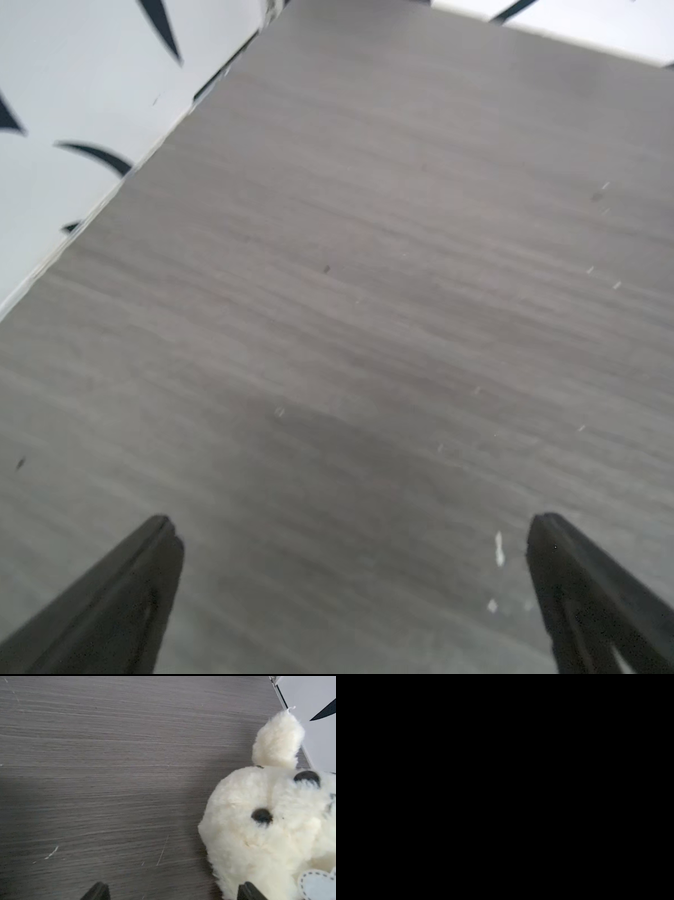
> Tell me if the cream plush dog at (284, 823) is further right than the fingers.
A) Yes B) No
A) Yes
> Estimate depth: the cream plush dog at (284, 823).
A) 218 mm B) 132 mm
B) 132 mm
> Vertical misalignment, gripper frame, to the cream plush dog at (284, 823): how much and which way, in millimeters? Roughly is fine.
up: 5 mm
